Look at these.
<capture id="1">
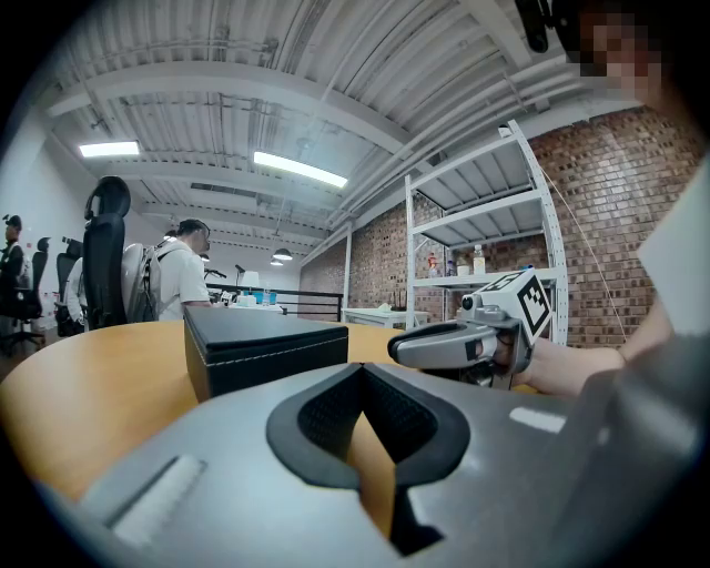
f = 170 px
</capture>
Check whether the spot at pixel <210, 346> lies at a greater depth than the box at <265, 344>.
no
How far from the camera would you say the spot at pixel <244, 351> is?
12.2 cm
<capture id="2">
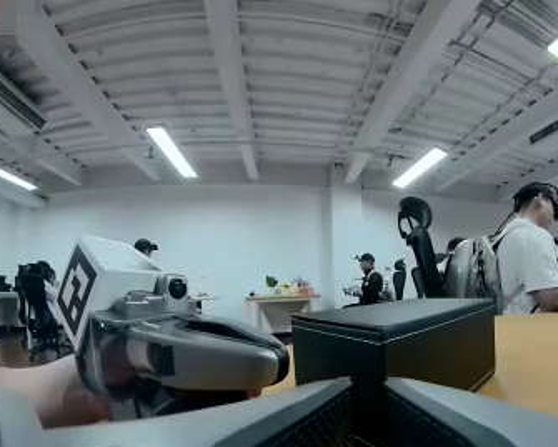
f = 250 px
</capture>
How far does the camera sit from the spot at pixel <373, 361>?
15.6 cm
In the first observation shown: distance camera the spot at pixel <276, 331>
17.9 cm
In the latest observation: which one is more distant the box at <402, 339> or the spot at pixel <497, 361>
the spot at pixel <497, 361>
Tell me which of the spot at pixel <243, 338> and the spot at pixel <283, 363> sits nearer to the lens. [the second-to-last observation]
the spot at pixel <243, 338>
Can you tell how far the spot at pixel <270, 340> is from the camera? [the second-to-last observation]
14.5 cm
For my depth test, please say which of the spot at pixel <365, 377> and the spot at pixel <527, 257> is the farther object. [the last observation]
the spot at pixel <527, 257>
